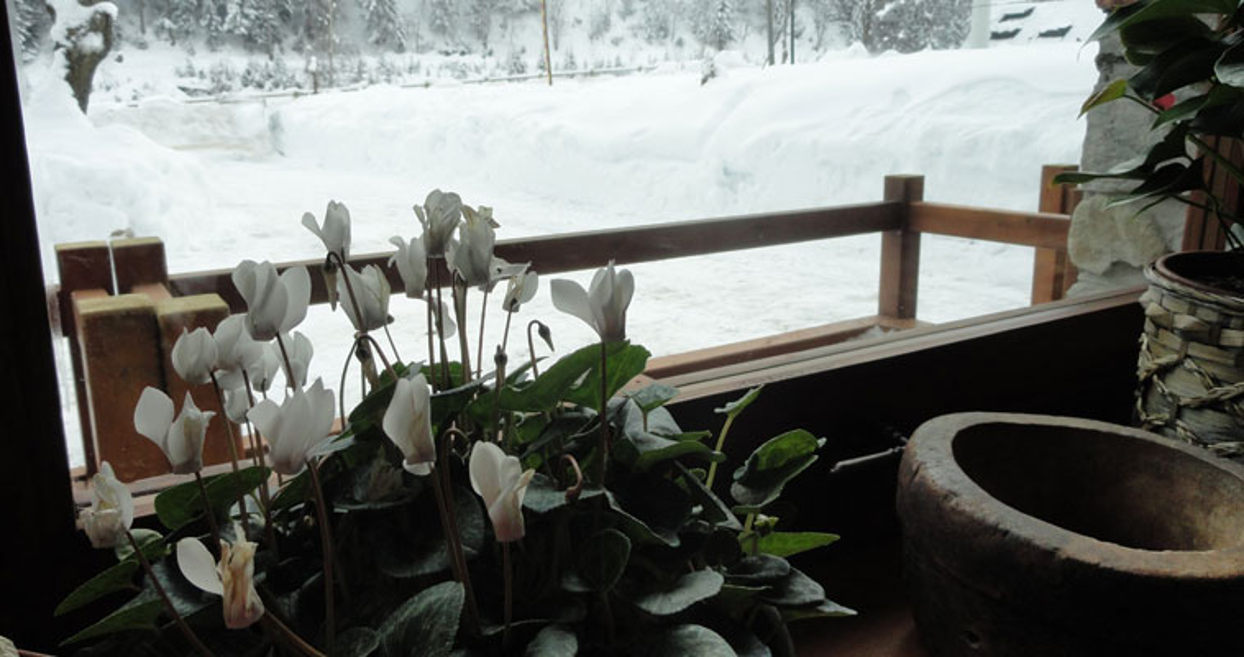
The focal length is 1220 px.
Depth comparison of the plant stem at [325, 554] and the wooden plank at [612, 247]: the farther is the wooden plank.
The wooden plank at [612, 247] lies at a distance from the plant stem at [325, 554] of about 3.0 feet.
